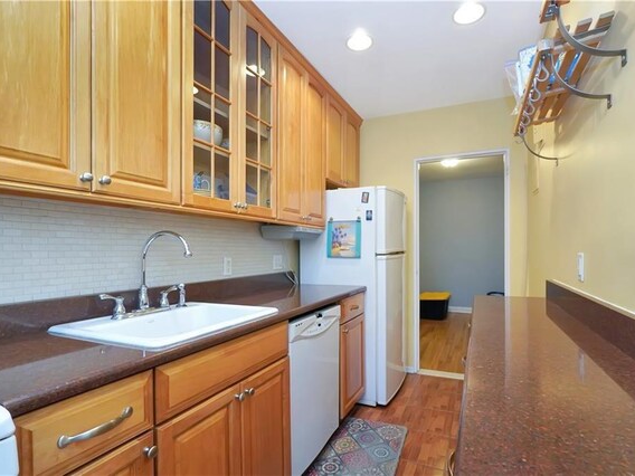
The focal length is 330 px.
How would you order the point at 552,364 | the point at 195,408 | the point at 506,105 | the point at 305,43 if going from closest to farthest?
the point at 552,364
the point at 195,408
the point at 305,43
the point at 506,105

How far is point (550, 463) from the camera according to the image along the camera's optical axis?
0.41 meters

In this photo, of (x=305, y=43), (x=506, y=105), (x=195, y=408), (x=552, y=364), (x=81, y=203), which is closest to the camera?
(x=552, y=364)

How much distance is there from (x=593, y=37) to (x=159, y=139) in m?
1.54

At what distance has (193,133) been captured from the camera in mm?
1470

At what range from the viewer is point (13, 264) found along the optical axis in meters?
1.14

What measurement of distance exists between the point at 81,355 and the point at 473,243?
18.0 ft

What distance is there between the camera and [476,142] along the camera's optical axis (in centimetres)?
276

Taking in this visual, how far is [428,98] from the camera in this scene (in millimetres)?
2747

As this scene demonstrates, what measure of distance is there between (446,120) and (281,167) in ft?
5.67

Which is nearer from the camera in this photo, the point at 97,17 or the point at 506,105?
the point at 97,17

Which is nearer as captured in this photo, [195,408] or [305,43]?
[195,408]

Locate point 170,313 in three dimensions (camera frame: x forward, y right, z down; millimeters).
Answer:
(1494, -651, 336)

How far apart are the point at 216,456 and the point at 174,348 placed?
0.46 metres

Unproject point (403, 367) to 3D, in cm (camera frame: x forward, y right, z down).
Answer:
(278, 74, 111)

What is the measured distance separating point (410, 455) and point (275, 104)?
86.0 inches

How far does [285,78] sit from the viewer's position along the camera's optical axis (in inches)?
82.5

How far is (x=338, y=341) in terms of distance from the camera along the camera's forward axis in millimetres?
2014

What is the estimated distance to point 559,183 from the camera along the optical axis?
1498 mm

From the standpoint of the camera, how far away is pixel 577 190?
48.6 inches

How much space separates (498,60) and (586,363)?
212cm

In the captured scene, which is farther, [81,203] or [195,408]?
[81,203]

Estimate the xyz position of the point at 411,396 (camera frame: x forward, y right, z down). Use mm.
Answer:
(2540, 746, 1242)
